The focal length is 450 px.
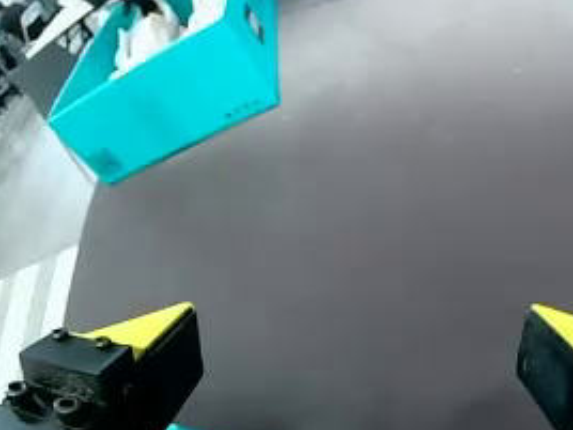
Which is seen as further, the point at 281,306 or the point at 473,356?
the point at 281,306

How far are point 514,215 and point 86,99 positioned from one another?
503 millimetres

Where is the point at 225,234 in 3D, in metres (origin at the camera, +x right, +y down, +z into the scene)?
(-0.064, 0.021, 0.470)

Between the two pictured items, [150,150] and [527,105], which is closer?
[527,105]

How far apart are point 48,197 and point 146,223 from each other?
99.40 inches

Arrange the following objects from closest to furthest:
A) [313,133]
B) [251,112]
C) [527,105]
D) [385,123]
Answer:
[527,105] < [385,123] < [313,133] < [251,112]

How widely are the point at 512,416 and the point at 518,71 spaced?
0.329m

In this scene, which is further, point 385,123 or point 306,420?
point 385,123

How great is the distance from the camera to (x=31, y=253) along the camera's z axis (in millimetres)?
2372

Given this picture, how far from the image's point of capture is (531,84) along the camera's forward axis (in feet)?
1.241

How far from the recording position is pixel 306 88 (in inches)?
21.59

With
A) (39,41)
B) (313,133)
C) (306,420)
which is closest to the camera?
(306,420)

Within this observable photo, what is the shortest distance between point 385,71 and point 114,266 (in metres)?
0.404

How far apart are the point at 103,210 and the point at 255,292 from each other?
12.78 inches

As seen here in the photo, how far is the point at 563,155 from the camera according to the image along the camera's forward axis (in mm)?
323

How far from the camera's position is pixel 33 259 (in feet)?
7.596

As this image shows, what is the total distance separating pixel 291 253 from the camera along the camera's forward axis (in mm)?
413

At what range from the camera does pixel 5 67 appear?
4877 mm

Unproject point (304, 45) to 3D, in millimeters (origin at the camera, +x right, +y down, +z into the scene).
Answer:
(22, -239, 613)

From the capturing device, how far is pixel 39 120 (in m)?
3.737

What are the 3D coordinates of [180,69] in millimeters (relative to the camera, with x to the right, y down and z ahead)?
(-129, -166, 506)

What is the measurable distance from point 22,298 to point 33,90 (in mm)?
1100

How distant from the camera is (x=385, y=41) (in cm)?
52.7
